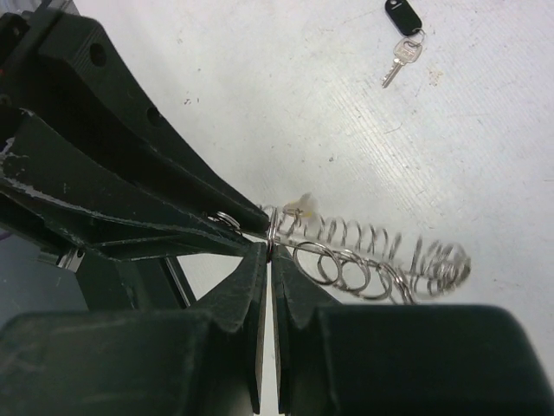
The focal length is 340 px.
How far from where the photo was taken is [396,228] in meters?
0.34

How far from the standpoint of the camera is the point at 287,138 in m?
0.38

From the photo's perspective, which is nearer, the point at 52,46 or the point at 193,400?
the point at 193,400

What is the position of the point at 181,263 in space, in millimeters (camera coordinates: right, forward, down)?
(-115, 418, 70)

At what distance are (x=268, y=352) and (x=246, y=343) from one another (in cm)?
33.8

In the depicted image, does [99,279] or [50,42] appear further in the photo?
[99,279]

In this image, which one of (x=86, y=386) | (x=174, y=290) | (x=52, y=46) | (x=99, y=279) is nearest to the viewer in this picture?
(x=86, y=386)

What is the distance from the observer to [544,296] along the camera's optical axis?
0.29m

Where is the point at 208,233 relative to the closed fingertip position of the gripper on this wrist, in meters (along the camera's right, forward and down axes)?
(-0.028, 0.007, -0.006)

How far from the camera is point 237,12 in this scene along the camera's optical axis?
413mm

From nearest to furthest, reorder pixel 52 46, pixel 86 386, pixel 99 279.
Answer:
pixel 86 386 < pixel 52 46 < pixel 99 279

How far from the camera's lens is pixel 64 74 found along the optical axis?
4.48 inches

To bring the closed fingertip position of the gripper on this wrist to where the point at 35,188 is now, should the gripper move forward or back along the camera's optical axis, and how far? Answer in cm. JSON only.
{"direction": "back", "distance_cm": 4.5}

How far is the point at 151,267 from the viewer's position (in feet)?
1.42

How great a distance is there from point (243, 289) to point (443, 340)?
66 mm

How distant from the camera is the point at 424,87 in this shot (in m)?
0.34

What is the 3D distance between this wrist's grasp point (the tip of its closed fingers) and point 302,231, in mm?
223

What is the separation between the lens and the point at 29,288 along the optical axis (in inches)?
19.78

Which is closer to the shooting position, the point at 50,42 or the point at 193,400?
the point at 193,400

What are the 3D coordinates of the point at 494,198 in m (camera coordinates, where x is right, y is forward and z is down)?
(0.202, 0.311, -0.008)

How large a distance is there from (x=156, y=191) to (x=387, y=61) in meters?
0.29

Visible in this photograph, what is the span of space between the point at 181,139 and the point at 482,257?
0.29m

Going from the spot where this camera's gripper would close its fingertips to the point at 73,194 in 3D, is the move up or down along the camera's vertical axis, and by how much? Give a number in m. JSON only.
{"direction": "up", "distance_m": 0.023}

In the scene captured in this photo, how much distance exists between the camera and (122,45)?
1.547ft

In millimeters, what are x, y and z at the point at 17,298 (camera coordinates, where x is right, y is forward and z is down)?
(-389, 509, 139)

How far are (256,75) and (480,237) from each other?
292 mm

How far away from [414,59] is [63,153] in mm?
337
